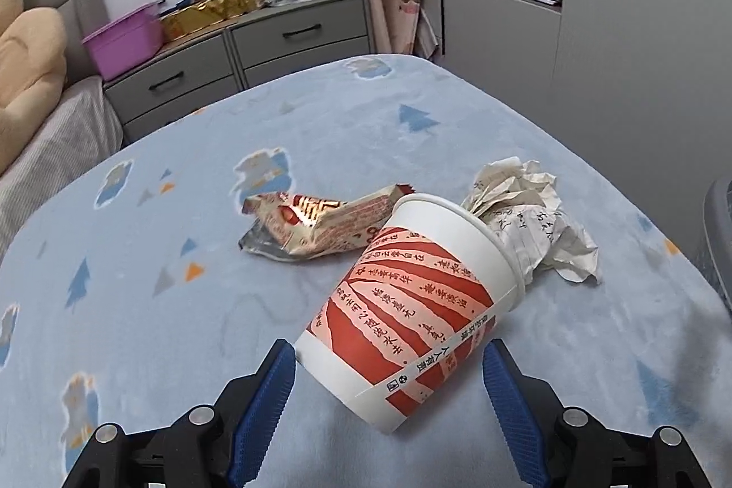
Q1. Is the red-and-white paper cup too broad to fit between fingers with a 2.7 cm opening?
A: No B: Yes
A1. B

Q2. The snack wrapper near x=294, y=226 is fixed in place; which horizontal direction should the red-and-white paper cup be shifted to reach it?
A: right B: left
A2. B

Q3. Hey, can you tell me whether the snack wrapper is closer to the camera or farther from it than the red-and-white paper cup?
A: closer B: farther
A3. B

